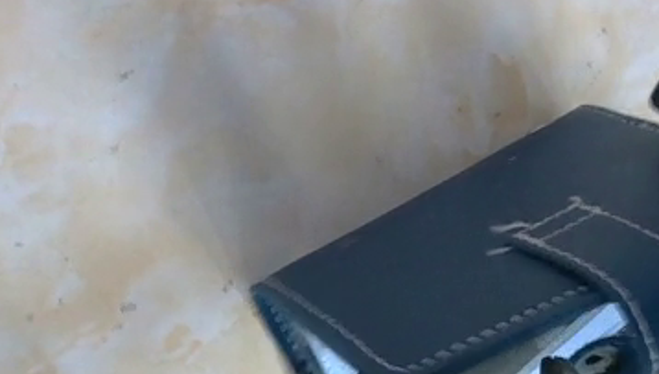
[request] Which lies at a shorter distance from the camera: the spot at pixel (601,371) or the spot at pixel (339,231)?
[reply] The spot at pixel (601,371).
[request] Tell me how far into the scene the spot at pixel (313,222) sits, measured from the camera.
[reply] 7.8 inches.
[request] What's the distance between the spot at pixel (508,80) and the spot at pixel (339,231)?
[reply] 2.5 inches.
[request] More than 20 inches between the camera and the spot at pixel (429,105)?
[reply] No.
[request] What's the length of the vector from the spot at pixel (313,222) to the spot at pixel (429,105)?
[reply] 1.7 inches.
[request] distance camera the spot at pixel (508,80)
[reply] 8.6 inches.
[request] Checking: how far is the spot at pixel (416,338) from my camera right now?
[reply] 5.6 inches.
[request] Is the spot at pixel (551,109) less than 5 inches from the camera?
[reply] No.
